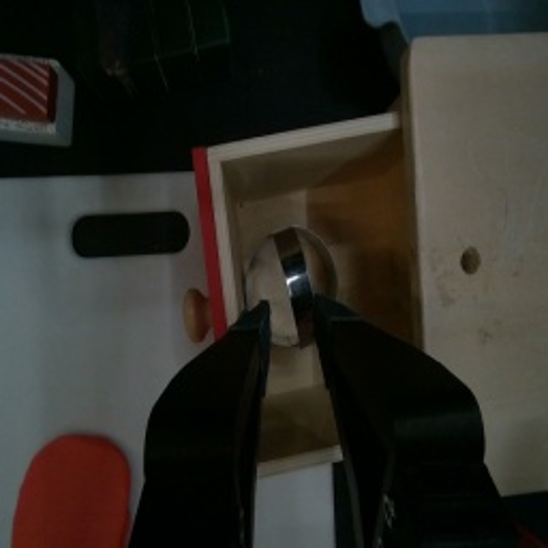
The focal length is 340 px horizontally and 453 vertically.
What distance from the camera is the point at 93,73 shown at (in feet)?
0.670

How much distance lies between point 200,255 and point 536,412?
0.649 ft

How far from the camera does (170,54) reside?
20.4 centimetres

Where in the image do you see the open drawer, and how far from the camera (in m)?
[375,215], 0.235 m

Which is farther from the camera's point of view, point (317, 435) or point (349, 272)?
point (349, 272)

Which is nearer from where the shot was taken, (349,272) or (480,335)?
(480,335)

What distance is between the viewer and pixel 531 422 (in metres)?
0.140

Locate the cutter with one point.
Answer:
[296,268]

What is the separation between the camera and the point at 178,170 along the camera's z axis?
24.0 centimetres

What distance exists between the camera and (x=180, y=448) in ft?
0.231

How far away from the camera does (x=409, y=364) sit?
85mm

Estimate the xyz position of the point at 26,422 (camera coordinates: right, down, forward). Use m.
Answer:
(-0.170, 0.076, 0.228)

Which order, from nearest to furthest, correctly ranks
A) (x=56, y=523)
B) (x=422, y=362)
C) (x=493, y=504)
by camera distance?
(x=493, y=504) < (x=422, y=362) < (x=56, y=523)

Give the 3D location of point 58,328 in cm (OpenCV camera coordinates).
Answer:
(-15.0, 2.8, 23.1)

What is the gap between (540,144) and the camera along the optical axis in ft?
0.468

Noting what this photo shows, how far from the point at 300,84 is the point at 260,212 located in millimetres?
80

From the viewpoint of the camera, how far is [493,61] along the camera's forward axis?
14.2cm

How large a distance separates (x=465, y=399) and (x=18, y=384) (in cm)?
27.0

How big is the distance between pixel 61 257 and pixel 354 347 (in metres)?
0.221
